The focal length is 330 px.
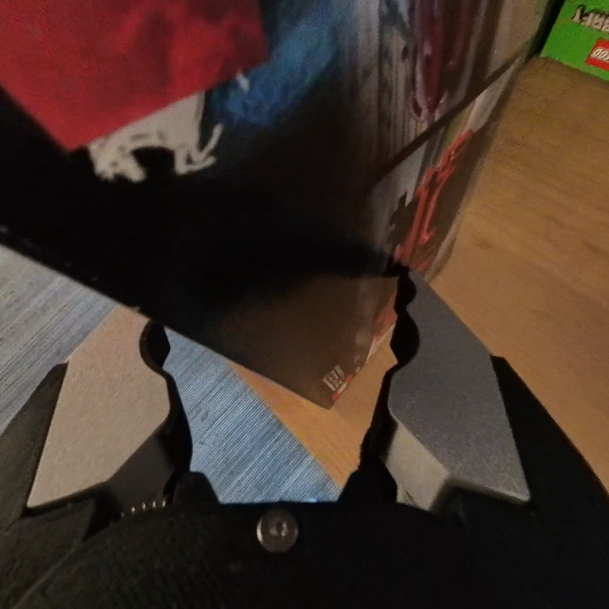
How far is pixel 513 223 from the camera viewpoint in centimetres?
26.0

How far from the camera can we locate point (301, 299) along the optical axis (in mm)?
97

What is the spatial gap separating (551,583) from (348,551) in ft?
0.096

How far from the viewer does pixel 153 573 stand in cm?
4.5

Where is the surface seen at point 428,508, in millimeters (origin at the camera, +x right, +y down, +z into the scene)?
(24, 39, 68)

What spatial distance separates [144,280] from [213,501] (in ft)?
0.128

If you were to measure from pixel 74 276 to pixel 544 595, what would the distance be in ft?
0.261

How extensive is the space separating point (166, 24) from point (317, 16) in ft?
0.082

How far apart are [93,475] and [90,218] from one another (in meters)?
0.047

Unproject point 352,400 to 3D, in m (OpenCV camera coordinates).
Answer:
(0.032, 0.067, 0.240)

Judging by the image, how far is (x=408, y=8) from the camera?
2.49 inches

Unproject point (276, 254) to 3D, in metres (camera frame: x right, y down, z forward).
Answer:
(-0.007, -0.012, 0.076)

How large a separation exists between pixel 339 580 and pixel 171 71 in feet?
0.229

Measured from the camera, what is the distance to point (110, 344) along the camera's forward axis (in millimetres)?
88

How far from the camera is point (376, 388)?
24.0cm

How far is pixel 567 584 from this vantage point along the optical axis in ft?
0.169

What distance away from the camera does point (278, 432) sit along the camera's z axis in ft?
2.887

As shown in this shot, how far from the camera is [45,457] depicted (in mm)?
61
